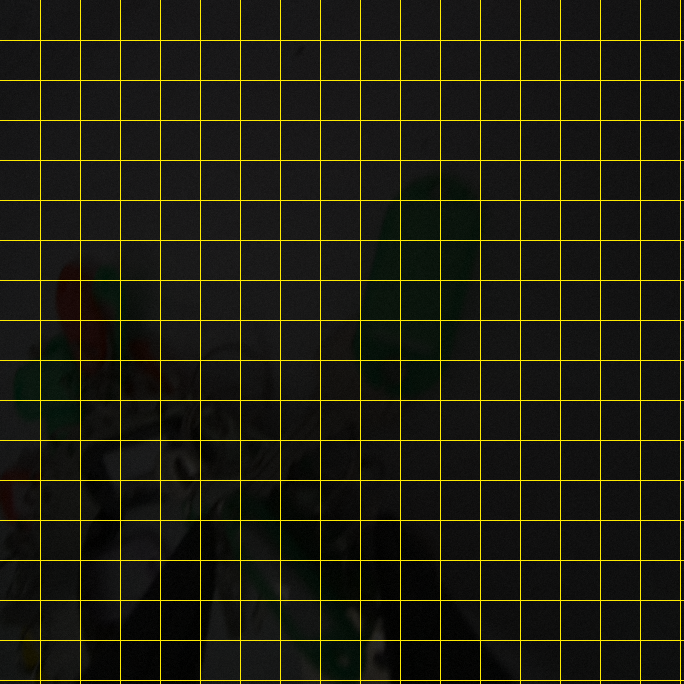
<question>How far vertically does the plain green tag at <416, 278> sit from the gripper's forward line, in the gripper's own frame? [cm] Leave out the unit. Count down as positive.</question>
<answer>-5.8</answer>
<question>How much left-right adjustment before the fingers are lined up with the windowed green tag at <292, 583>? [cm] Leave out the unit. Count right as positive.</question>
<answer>0.1</answer>
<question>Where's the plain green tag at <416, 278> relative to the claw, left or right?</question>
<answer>right</answer>
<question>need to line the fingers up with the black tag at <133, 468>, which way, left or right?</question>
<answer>left</answer>
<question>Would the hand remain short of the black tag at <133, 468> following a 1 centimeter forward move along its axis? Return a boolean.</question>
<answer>True</answer>
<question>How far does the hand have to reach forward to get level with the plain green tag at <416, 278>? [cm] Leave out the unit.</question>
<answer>1.7</answer>
